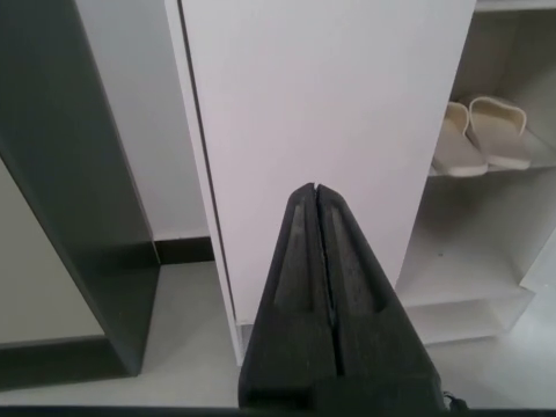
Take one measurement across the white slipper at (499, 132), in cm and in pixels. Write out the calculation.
True size ~ 8.7 cm
Edges: (468, 136), (524, 130)
Size in the image = sqrt((524 - 468)**2 + (136 - 130)**2) = 56 px
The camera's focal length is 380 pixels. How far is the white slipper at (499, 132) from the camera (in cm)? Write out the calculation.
Depth = focal length * true size / size in the image = 380 * 8.7 / 56 = 59.0 cm
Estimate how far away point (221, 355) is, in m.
0.695
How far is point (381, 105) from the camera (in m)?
0.376
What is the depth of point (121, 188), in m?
0.646
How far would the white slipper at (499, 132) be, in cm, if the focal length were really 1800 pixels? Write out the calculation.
Depth = focal length * true size / size in the image = 1800 * 8.7 / 56 = 279.6 cm
